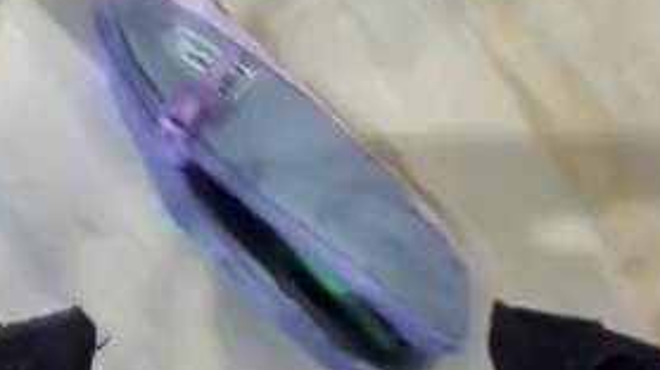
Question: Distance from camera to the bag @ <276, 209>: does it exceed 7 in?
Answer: yep

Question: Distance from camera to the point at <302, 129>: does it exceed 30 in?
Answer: nope

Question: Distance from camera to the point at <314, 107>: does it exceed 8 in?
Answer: yep

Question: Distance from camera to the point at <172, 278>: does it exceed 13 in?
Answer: yep

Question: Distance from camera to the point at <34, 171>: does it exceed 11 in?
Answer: yep

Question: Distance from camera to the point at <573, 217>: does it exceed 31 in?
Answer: nope

